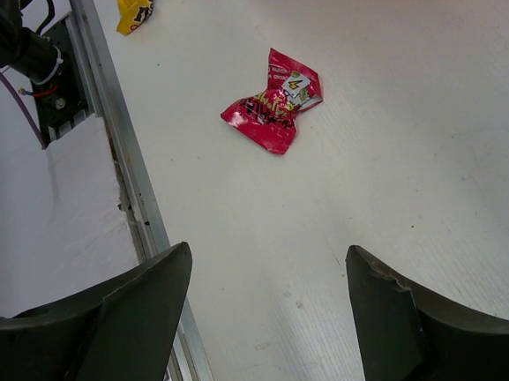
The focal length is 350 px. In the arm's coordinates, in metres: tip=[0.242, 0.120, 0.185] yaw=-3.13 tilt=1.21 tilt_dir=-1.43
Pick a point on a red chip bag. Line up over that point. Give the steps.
Red chip bag: at (263, 116)
Spot straight below the gripper: (339, 289)
Error right in the image ≈ -0.071 m
Error up in the image ≈ 0.180 m
Image right, in the arm's axes = (cos(yaw), sin(yaw)) = (cos(-3.13), sin(-3.13)) = (-1.000, -0.012)
Image up, in the arm's axes = (-sin(yaw), cos(yaw)) = (0.012, -1.000)
Move = error right * image right + error up * image up = -0.071 * (-1.000, -0.012) + 0.180 * (0.012, -1.000) = (0.073, -0.179) m
New position = tip + move = (0.242, 0.120) + (0.073, -0.179) = (0.315, -0.059) m
Distance to move = sqrt(0.073^2 + (-0.179)^2) = 0.193 m
Lined up before the move (within 0.02 m)? 0.193 >= 0.02, so no
